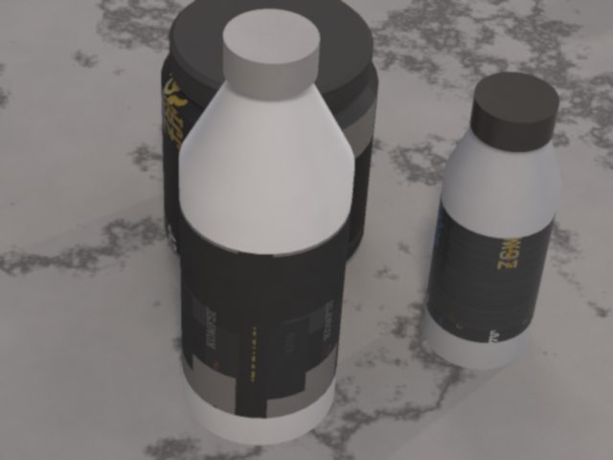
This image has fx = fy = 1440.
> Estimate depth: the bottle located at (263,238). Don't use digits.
forty-six centimetres
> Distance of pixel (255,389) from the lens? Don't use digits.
fifty-one centimetres
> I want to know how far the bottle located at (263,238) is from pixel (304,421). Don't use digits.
ten centimetres
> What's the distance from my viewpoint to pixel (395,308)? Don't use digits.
fifty-nine centimetres
